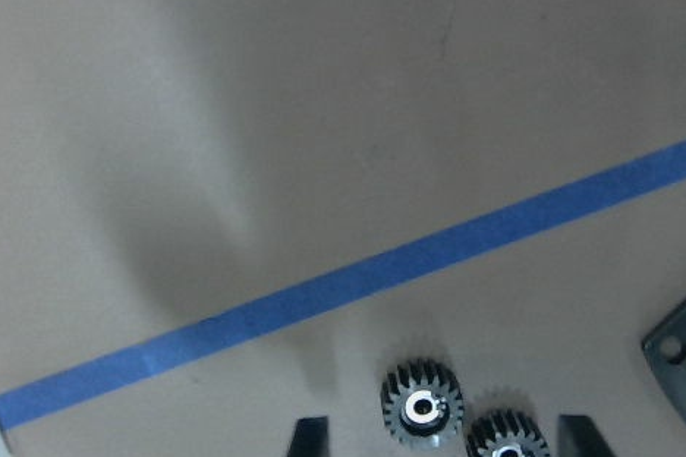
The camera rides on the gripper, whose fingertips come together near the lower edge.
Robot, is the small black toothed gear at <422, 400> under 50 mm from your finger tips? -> Yes.
